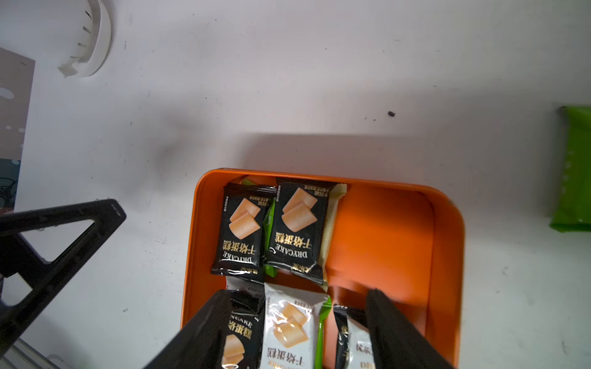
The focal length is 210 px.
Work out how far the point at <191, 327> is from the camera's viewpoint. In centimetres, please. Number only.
7.0

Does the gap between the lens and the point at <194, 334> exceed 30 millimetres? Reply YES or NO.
YES

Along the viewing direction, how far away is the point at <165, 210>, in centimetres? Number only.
24.5

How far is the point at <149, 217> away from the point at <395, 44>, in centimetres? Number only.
31.2

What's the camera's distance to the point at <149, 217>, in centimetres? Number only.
25.2

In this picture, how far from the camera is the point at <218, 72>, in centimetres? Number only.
23.2

